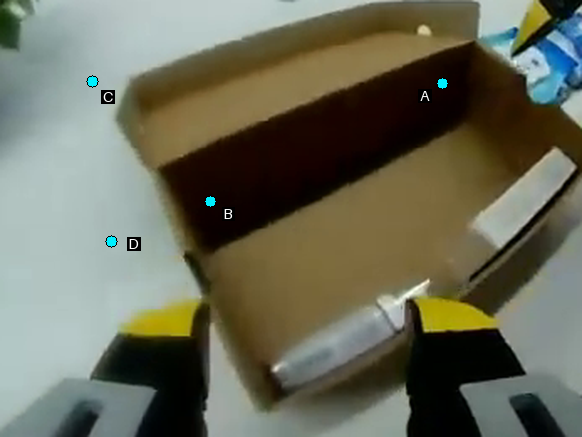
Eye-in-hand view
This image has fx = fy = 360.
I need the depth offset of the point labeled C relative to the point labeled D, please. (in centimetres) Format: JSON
{"result_cm": 9.9}
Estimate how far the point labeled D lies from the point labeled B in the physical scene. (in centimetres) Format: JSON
{"result_cm": 10.9}
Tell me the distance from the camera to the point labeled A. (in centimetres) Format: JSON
{"result_cm": 27.5}
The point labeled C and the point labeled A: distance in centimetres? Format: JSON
{"result_cm": 40.6}
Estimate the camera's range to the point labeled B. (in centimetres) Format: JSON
{"result_cm": 24.4}
